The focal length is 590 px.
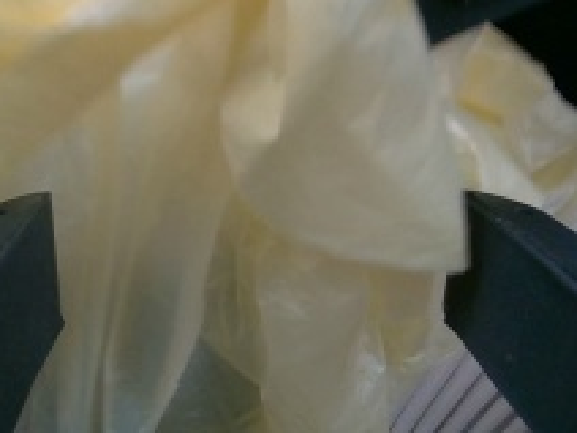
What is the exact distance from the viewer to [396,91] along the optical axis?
82 millimetres

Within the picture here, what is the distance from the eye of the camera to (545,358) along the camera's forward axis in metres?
0.085

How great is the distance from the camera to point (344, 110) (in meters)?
0.082

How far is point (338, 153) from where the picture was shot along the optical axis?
0.086 metres

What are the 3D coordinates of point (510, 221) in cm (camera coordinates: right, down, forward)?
(3.3, 0.1, 9.5)

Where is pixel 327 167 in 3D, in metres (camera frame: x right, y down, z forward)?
(0.005, -0.007, 0.087)

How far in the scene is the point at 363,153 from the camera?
0.087 m

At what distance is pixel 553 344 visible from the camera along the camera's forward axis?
0.274 ft

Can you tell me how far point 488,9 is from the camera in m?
0.087

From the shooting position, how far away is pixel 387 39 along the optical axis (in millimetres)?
77

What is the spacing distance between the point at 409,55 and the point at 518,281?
0.118 feet

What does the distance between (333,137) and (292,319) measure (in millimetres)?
35

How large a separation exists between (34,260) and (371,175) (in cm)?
5.2

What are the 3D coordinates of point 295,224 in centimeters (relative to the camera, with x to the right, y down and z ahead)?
(0.1, 0.1, 9.2)

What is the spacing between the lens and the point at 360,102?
8.2cm
